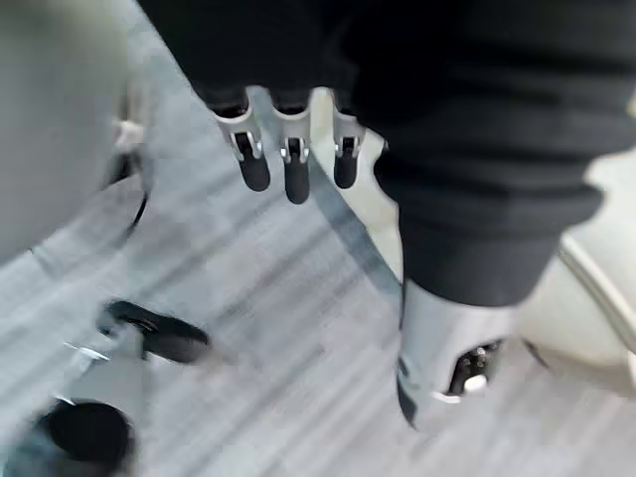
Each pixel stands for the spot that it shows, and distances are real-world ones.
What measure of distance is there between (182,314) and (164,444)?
0.776 ft

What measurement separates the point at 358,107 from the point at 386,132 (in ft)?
0.033

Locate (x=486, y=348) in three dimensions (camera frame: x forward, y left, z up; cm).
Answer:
(7.1, -3.7, -2.4)

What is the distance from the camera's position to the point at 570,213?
0.056 metres

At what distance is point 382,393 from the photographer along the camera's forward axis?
695 millimetres

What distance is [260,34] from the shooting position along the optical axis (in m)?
0.066

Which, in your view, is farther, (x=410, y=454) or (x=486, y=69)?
(x=410, y=454)

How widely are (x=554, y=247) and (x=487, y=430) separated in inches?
39.87

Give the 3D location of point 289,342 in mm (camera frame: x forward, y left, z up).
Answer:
(616, 77, -199)

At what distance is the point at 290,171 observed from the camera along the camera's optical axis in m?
0.167

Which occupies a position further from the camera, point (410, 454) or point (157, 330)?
point (410, 454)

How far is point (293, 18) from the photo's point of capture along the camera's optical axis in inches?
2.34

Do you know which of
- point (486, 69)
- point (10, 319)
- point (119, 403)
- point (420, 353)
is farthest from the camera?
point (10, 319)

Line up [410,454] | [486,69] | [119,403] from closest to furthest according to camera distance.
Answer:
1. [486,69]
2. [119,403]
3. [410,454]

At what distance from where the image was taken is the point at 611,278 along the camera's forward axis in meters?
0.281

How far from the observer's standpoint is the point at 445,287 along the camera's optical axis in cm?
6.6

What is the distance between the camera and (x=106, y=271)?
0.505 meters

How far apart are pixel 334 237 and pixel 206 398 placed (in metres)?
0.401

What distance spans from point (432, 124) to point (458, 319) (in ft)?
0.137

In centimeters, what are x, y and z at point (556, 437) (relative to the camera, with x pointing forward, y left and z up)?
(96.8, -74.0, -62.3)

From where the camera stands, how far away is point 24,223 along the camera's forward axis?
20.3cm

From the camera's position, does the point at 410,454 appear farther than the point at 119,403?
Yes
